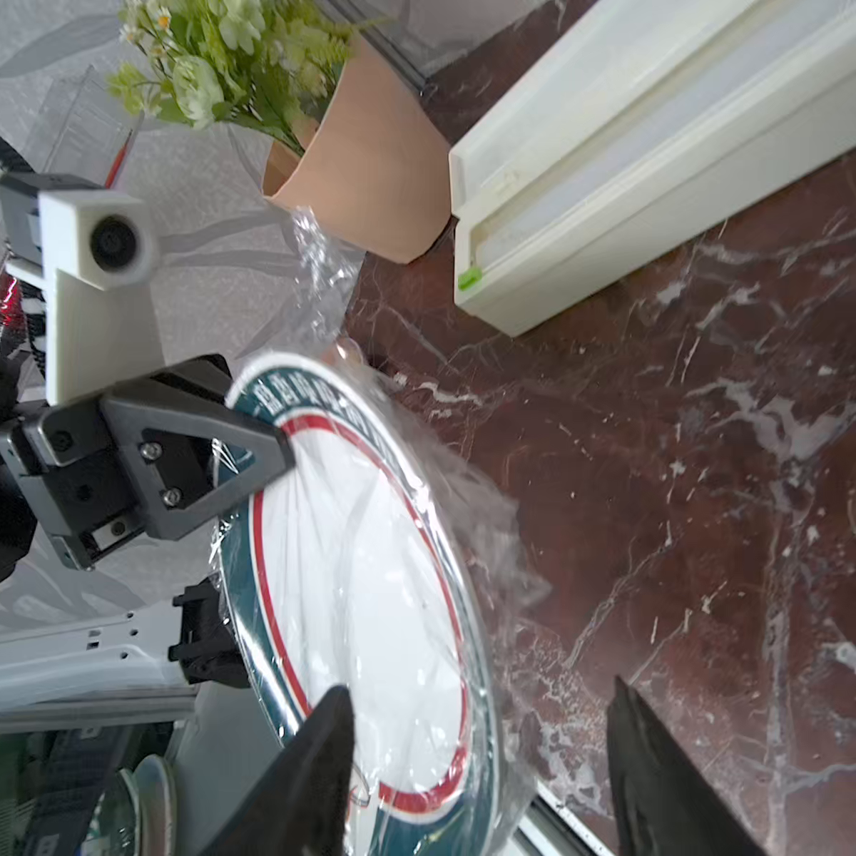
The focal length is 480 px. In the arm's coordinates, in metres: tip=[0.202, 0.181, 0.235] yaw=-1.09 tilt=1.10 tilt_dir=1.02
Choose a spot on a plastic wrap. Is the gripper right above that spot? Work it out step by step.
Plastic wrap: pixel (371, 566)
Spot straight below the gripper: (798, 678)
Offset right in the picture ≈ -0.081 m
Offset up in the picture ≈ 0.037 m
Picture right, in the arm's axes = (cos(yaw), sin(yaw)) = (cos(-1.09), sin(-1.09)) = (0.462, -0.887)
Picture up, in the arm's axes = (-sin(yaw), cos(yaw)) = (0.887, 0.462)
Move = offset right · picture right + offset up · picture up = -0.081 · (0.462, -0.887) + 0.037 · (0.887, 0.462) = (-0.005, 0.089) m
Goal = tip + move = (0.202, 0.181) + (-0.005, 0.089) = (0.197, 0.270) m
Length of the move = √((-0.005)² + 0.089²) = 0.089 m
Lined up (within 0.02 m)? 0.089 ≥ 0.02, so no
